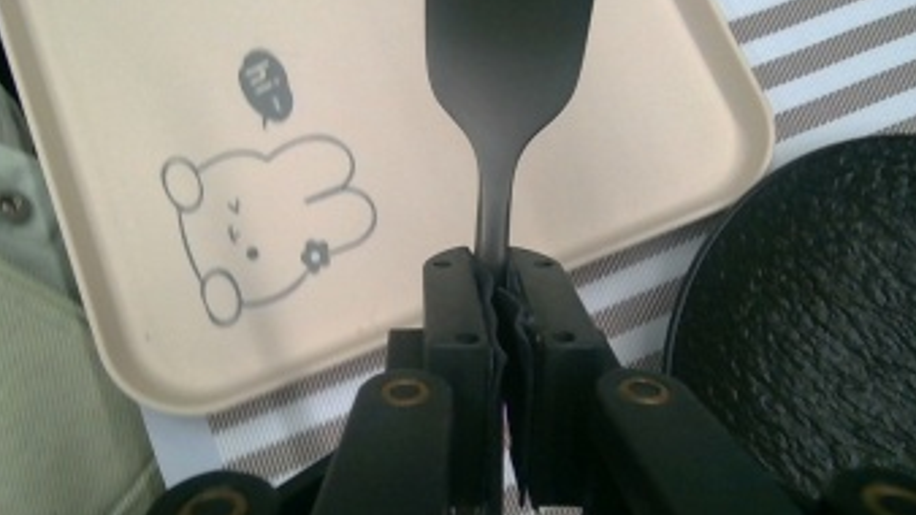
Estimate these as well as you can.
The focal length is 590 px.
Determine whether the rabbit drawing is narrower than 140 mm.
Answer:
Yes.
how far between the beige tray at x=134, y=17 and the dark fork at x=510, y=58
Answer:
208 mm.
